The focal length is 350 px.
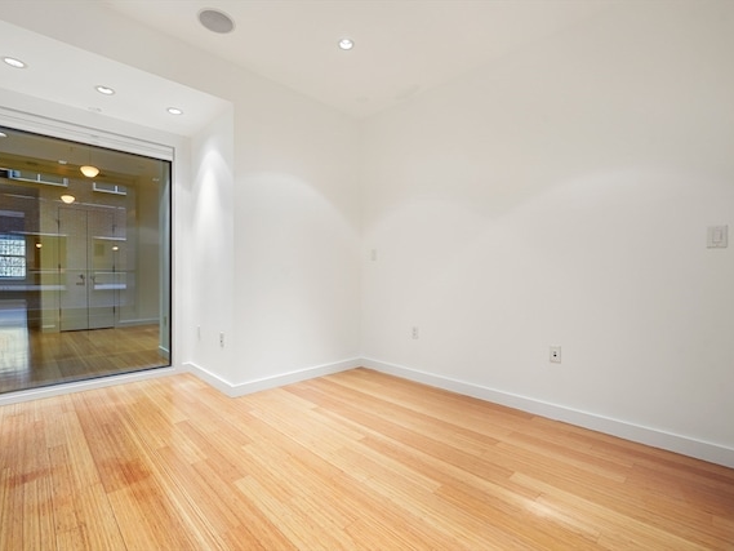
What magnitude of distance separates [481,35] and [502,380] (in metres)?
2.59

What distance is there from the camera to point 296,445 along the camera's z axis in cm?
213

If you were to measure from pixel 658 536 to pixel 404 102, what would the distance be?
11.7 feet

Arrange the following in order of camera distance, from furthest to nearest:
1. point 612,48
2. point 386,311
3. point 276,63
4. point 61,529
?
point 386,311
point 276,63
point 612,48
point 61,529

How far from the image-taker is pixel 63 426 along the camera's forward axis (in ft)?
7.71

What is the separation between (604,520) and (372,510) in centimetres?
100

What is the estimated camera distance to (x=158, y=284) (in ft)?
12.0

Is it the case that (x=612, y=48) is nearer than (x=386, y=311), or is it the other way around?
(x=612, y=48)

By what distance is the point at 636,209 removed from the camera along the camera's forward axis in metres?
2.21

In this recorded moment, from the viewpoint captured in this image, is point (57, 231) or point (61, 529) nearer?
point (61, 529)

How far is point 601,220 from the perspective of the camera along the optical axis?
92.2 inches

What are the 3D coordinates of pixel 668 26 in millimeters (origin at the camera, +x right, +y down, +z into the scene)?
(1782, -1471, 2077)

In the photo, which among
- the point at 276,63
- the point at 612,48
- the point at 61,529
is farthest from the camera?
the point at 276,63

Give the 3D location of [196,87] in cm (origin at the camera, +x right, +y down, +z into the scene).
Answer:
(-131, -145, 268)

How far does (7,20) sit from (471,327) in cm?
364

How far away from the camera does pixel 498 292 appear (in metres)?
2.83

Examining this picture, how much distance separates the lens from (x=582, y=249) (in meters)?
2.42

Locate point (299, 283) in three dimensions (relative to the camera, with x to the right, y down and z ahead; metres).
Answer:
(-0.65, 0.07, 3.37)

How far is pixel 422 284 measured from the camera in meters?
3.36

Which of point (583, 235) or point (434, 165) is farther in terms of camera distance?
point (434, 165)

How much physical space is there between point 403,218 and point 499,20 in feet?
5.63

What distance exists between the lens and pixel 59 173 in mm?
2970

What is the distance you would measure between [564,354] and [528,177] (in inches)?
52.3
